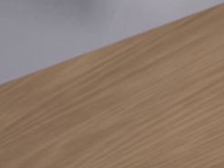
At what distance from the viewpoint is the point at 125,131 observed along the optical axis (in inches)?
8.40

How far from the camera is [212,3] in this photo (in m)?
0.166

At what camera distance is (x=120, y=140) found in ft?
0.715

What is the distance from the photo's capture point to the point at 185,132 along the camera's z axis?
0.724 feet

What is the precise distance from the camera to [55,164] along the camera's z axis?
0.737 feet

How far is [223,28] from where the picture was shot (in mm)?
177
